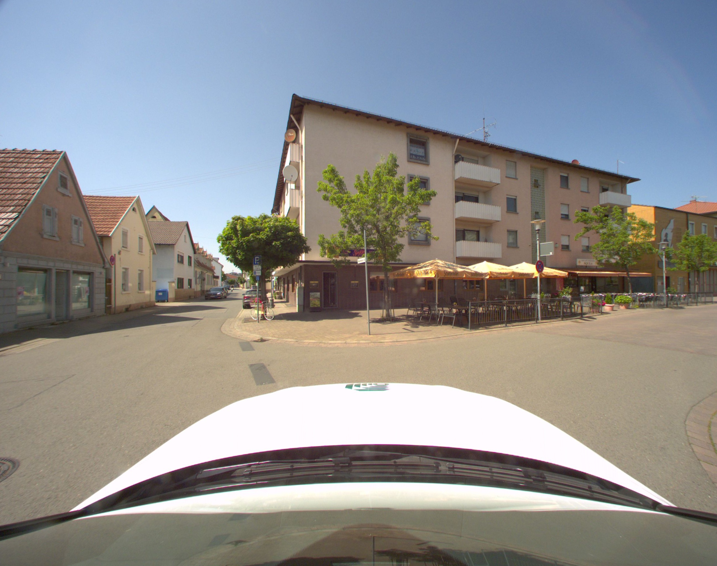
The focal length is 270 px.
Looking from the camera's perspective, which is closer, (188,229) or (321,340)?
(321,340)

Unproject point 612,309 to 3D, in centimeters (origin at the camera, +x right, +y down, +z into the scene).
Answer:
(1466, 166, 1583)

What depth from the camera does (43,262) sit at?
10.9m

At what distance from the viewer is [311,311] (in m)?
15.3

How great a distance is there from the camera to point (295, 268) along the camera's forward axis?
19.6 m

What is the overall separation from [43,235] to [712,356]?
70.6 ft

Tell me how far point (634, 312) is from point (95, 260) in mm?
29895

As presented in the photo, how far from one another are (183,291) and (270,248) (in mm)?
25207

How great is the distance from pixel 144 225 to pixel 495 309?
24362 mm

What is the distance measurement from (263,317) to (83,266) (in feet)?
30.8

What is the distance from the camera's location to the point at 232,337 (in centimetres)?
901

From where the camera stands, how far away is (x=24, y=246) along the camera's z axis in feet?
32.8

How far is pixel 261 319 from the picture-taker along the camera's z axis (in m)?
13.3

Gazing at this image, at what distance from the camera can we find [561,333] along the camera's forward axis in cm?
899

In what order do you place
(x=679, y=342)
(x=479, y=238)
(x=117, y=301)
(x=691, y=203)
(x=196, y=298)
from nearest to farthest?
(x=679, y=342) < (x=117, y=301) < (x=479, y=238) < (x=196, y=298) < (x=691, y=203)

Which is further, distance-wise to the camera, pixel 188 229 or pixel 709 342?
pixel 188 229

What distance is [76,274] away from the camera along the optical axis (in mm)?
13336

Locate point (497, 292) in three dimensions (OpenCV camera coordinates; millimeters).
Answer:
(10487, 867, 21010)

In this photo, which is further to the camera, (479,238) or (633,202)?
(633,202)

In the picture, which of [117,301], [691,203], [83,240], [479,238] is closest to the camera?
[83,240]

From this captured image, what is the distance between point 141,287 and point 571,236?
118ft

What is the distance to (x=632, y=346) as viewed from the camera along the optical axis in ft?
22.3

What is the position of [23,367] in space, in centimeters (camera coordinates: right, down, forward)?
(-691, 174, 545)
